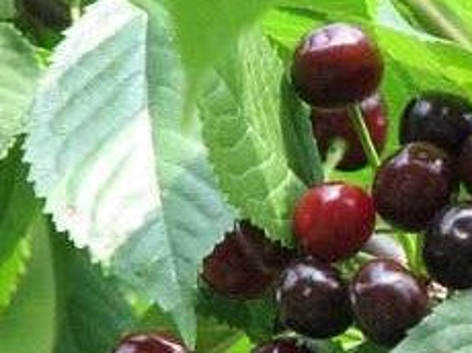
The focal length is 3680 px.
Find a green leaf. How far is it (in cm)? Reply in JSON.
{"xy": [126, 150], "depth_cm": 81.1}
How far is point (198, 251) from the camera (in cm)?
78.5
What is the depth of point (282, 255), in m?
0.807
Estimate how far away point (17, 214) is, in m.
0.904
